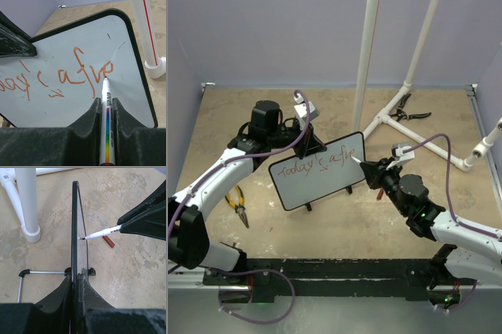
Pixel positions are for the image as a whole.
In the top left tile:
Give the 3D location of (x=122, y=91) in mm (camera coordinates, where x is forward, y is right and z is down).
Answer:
(205, 56, 12)

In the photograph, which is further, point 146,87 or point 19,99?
point 19,99

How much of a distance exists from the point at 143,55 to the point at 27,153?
0.381 m

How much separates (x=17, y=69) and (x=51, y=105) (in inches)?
3.09

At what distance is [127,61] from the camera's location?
0.570 ft

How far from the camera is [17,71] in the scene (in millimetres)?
238

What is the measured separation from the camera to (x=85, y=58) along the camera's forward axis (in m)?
0.189

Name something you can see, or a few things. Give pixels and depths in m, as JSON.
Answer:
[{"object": "white marker", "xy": [107, 114], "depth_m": 0.119}]

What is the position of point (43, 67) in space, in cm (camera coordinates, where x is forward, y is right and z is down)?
(21.8, -5.3, -2.2)

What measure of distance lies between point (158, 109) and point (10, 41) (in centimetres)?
26.6

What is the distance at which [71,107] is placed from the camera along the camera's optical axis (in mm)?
258

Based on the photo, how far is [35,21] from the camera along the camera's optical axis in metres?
0.779

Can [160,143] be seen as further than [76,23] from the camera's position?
No

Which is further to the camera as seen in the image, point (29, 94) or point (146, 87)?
point (29, 94)

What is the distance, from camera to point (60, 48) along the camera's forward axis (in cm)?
19.1

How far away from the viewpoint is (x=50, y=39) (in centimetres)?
18.7

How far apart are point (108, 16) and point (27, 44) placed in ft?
0.339
